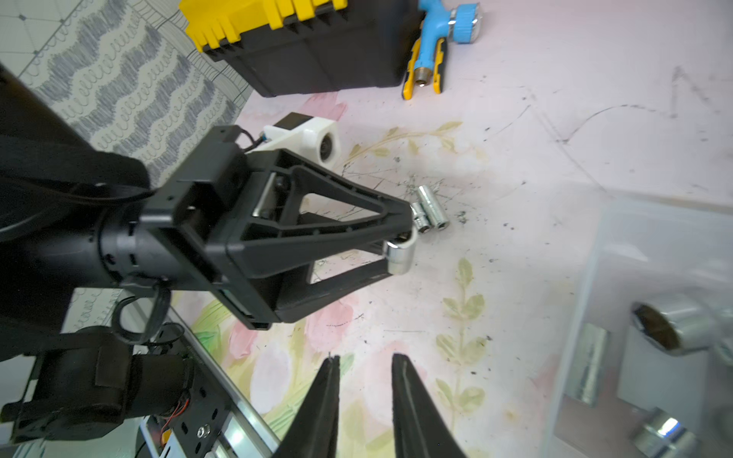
The longer socket at (439, 220): nearer than 9 centimetres to the end effector's fingertips?
A: No
B: Yes
Answer: A
